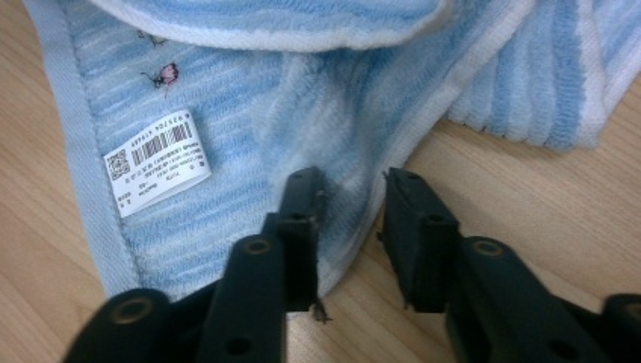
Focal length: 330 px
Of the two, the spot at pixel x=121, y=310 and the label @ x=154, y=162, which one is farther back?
label @ x=154, y=162

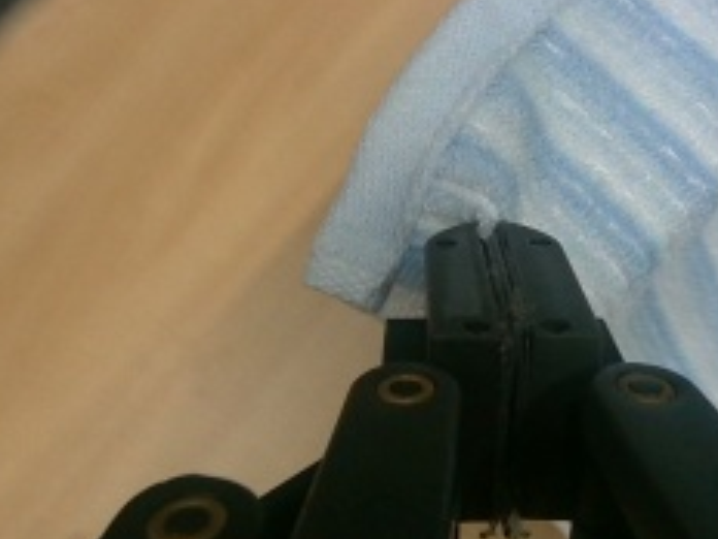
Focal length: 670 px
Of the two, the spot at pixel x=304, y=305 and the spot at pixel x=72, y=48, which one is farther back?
spot at pixel x=72, y=48

